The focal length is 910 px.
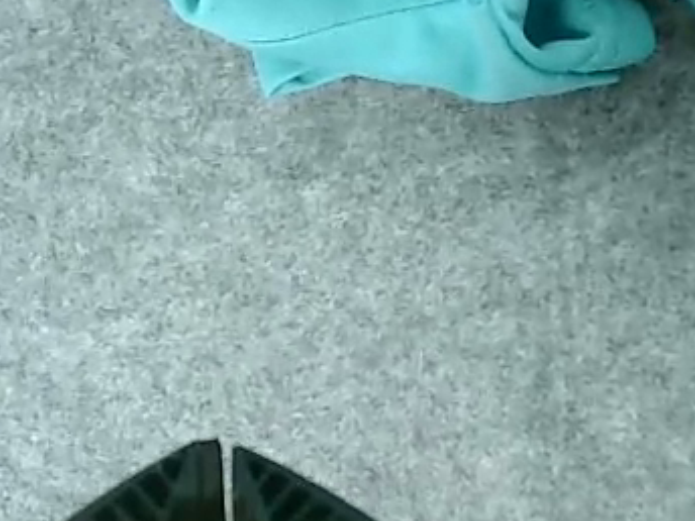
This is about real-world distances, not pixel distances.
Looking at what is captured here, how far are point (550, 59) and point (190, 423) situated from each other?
137 mm

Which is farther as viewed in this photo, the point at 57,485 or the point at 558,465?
the point at 57,485

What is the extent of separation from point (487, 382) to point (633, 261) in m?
0.04

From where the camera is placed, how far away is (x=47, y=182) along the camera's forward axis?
0.843 ft

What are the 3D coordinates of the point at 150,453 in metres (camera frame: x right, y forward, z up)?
(-0.057, 0.257, -0.056)

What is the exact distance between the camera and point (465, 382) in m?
0.23

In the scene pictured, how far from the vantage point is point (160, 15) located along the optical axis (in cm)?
24.4

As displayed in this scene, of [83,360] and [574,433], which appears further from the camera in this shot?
[83,360]

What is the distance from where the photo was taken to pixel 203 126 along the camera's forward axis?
0.24 meters

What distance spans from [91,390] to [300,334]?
0.07 m

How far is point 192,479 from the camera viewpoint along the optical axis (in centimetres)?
12.3

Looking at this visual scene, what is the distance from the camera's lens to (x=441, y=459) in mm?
237

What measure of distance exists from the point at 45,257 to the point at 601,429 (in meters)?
0.16

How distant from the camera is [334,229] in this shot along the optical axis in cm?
23.8

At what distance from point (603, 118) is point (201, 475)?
0.14 m

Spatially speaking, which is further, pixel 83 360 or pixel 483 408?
pixel 83 360

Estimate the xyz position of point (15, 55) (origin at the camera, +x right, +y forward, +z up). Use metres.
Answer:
(-0.094, 0.256, 0.058)

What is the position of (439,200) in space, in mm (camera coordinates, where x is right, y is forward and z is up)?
(23, 230, 15)

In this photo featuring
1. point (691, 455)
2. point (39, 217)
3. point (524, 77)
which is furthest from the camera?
point (39, 217)

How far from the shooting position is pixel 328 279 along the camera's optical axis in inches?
9.43

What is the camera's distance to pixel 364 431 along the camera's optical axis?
0.791 feet

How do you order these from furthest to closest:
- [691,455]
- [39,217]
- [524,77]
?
[39,217]
[691,455]
[524,77]

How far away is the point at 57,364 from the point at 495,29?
0.16m
